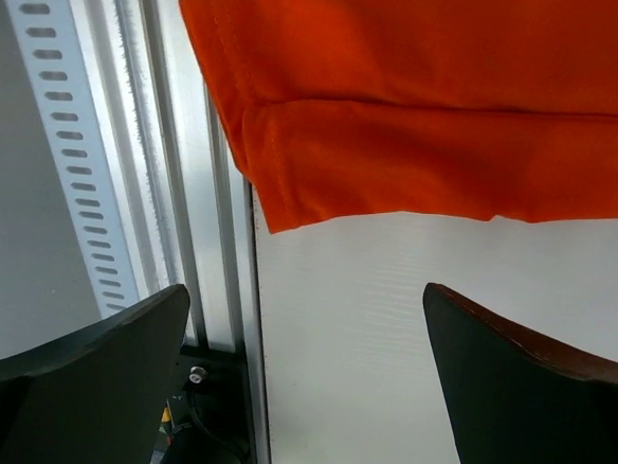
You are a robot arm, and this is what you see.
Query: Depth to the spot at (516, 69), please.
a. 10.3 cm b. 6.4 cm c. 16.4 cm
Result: c
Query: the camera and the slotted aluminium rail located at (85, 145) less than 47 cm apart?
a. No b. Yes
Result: b
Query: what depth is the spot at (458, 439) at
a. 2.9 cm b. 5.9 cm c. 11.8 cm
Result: c
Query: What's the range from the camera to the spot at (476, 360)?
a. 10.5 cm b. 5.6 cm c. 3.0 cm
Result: a
